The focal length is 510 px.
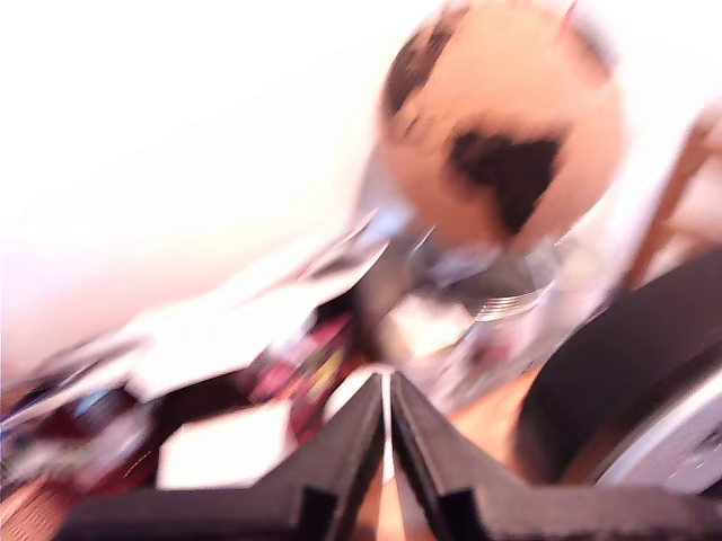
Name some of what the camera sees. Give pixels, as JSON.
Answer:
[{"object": "globe", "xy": [501, 123]}]

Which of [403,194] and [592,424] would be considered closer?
[592,424]

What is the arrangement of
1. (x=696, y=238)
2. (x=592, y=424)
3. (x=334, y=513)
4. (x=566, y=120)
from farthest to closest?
(x=696, y=238), (x=566, y=120), (x=592, y=424), (x=334, y=513)

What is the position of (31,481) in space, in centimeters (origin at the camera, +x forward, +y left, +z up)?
(56.3, 36.8, -23.5)

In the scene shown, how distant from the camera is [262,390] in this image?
0.549 metres

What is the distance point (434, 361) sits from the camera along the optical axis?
583 millimetres

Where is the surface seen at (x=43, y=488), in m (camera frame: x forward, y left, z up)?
(0.563, 0.354, -0.243)

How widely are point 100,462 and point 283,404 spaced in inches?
7.87

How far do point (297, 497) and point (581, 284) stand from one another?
2.135ft

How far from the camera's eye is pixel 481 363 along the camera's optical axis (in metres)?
0.628

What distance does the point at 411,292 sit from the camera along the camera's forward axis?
0.657 metres

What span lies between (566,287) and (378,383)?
1.878 feet

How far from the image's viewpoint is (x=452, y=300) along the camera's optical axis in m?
0.635

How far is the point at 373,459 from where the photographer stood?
104 mm

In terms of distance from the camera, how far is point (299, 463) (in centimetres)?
8.7

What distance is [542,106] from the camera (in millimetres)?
411

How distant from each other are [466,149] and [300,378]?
12.00 inches

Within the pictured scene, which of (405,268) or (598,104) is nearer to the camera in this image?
(598,104)
